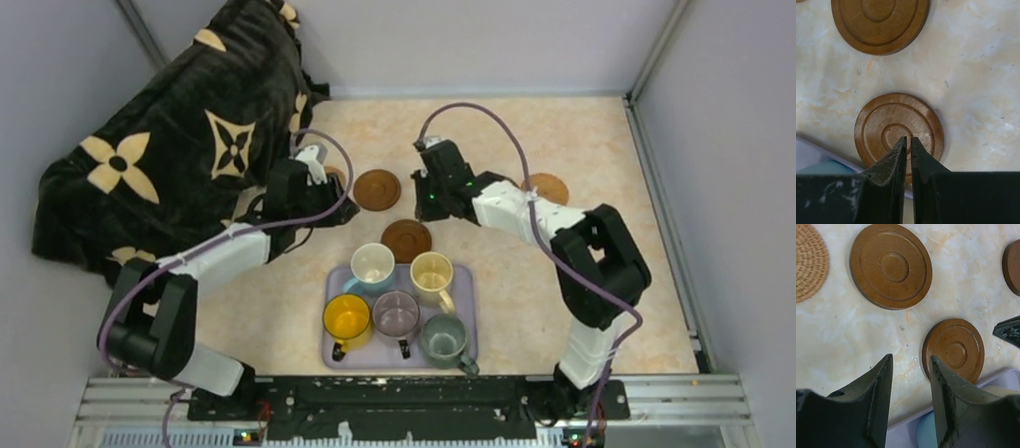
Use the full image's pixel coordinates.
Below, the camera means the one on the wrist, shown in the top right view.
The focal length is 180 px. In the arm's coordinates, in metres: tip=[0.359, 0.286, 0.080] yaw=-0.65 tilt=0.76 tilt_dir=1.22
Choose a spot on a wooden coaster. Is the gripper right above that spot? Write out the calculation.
Wooden coaster: at (898, 122)
Going straight down, the gripper lands at: (922, 124)
Offset right in the image ≈ -0.028 m
Offset up in the image ≈ 0.001 m
Image right, in the arm's axes = (cos(yaw), sin(yaw)) = (cos(-0.65), sin(-0.65)) = (0.796, -0.605)
Image up, in the arm's axes = (-sin(yaw), cos(yaw)) = (0.605, 0.796)
Move = offset right × image right + offset up × image up = -0.028 × (0.796, -0.605) + 0.001 × (0.605, 0.796) = (-0.022, 0.018) m
Goal = tip + move = (0.359, 0.286) + (-0.022, 0.018) = (0.337, 0.304) m
Length of the move = √((-0.022)² + 0.018²) = 0.028 m
Lined up (within 0.02 m)? 0.028 ≥ 0.02, so no
